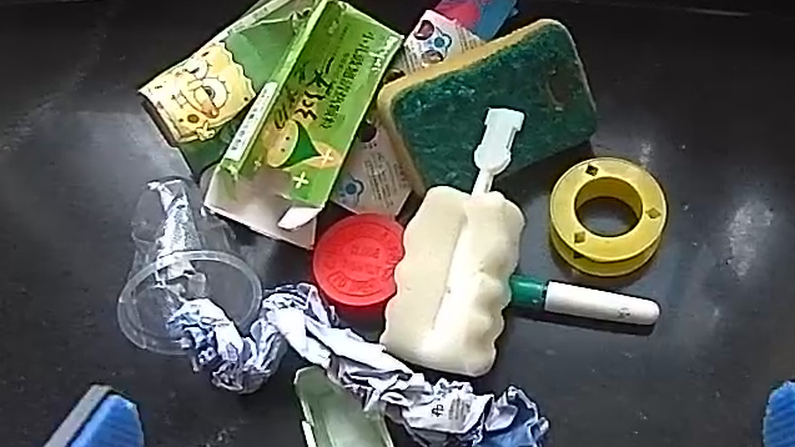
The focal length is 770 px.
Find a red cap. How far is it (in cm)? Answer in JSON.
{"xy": [357, 254], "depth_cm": 36.3}
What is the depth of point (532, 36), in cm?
36.4
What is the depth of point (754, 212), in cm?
37.4
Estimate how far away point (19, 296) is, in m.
0.386
